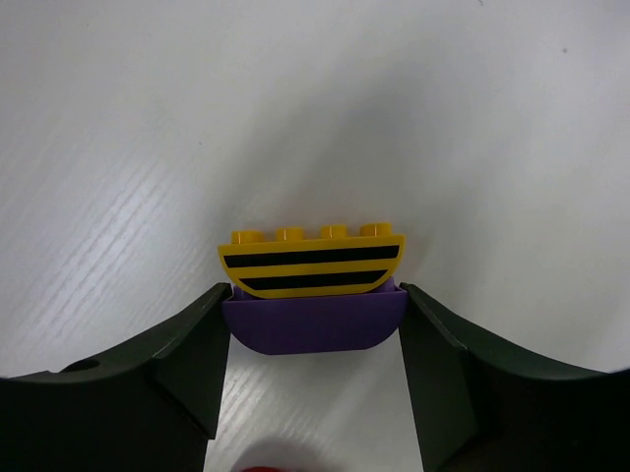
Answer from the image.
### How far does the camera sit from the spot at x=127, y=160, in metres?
0.160 m.

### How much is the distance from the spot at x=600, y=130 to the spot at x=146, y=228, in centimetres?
19.5 cm.

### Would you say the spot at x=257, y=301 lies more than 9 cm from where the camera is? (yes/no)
Yes.

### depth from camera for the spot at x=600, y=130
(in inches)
6.4 in.

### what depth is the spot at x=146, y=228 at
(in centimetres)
16.1 cm.

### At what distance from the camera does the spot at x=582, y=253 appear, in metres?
0.162 m.

